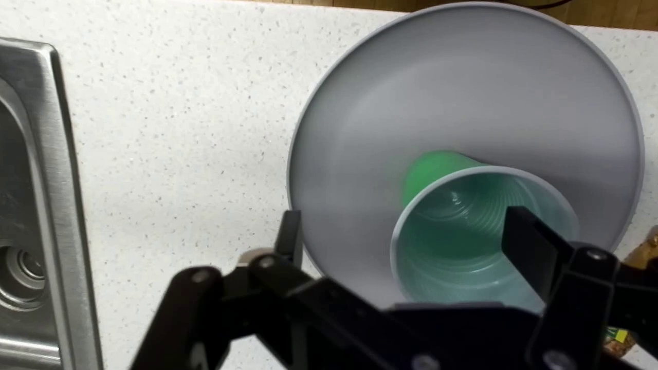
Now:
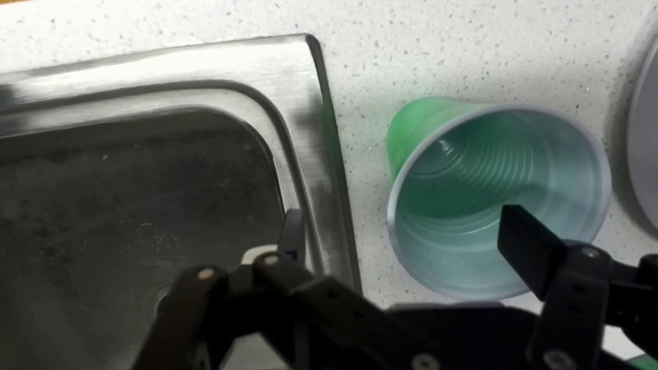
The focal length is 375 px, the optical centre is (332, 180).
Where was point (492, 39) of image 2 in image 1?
[191, 83]
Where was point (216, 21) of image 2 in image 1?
out of view
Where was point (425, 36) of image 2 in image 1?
[139, 67]
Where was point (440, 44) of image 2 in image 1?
[151, 77]
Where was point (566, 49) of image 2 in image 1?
[250, 104]
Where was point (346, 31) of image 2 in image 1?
[79, 49]
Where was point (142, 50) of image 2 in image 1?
out of view
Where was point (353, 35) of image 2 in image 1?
[84, 54]
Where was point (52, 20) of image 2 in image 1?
out of view
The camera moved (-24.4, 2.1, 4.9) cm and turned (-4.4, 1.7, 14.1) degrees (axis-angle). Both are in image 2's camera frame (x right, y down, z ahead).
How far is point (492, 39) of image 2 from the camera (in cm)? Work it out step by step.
Same point in image 1: (191, 83)
Lens distortion: small
With the camera's turn undone = (191, 83) rotated by (4.4, -1.7, -14.1) degrees = (152, 91)
Shift in x = 152 - 492 = -340 px
Pixels from centre = 152 - 332 = -180 px
Depth = (focal length * move right - pixels from centre * move ahead) / shift = (375 * (-24.4) - (-180) * 4.9) / (-340) = (-9150 - (-882)) / (-340) = -8268 / (-340) = 24.3 cm
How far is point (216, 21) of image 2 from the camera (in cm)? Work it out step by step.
Same point in image 1: out of view, so can't triangulate
Depth ≈ 23.7 cm
